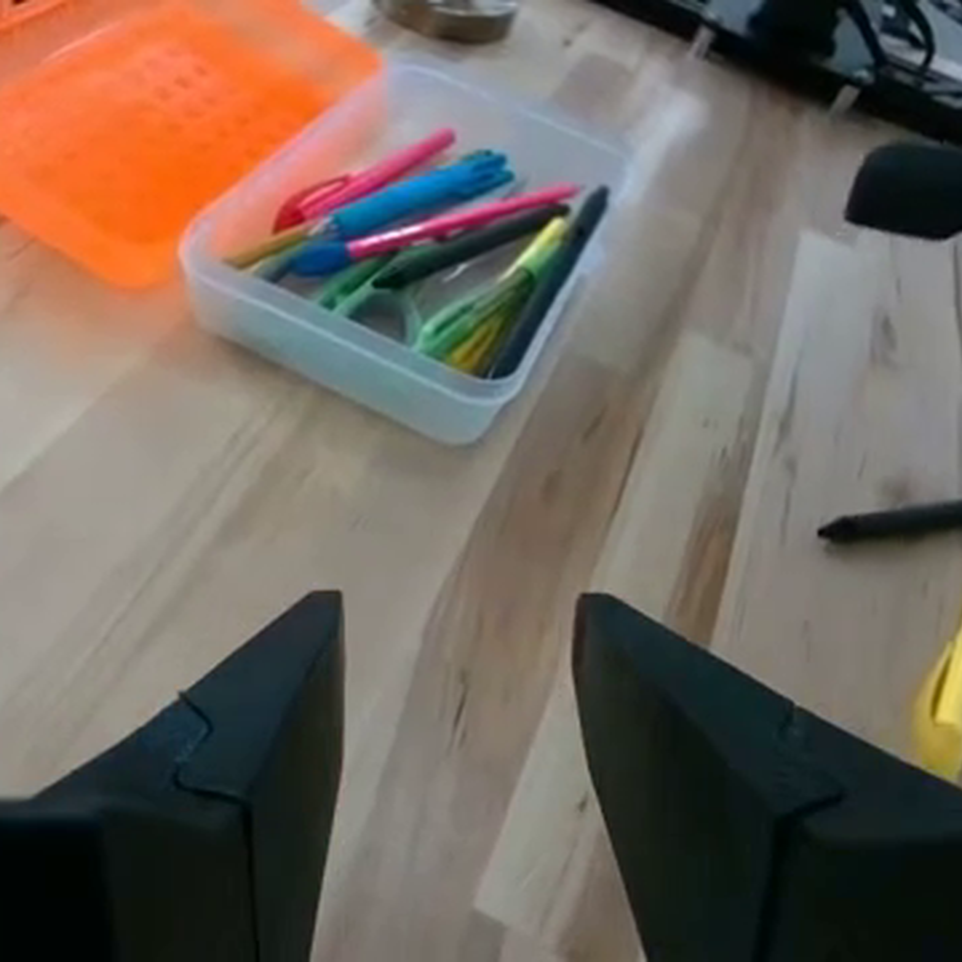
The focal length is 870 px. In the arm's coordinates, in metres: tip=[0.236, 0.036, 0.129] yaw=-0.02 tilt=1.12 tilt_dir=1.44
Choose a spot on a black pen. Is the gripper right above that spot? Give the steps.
Black pen: pixel (581, 231)
Spot straight below the gripper: (319, 952)
Error right in the image ≈ 0.092 m
Error up in the image ≈ 0.281 m
Image right, in the arm's axes = (cos(yaw), sin(yaw)) = (cos(-0.02), sin(-0.02)) = (1.000, -0.020)
Image up, in the arm's axes = (-sin(yaw), cos(yaw)) = (0.020, 1.000)
Move = error right × image right + error up × image up = 0.092 × (1.000, -0.020) + 0.281 × (0.020, 1.000) = (0.098, 0.279) m
Goal = tip + move = (0.236, 0.036) + (0.098, 0.279) = (0.334, 0.315) m
Length of the move = √(0.098² + 0.279²) = 0.296 m
Lined up (within 0.02 m)? 0.296 ≥ 0.02, so no
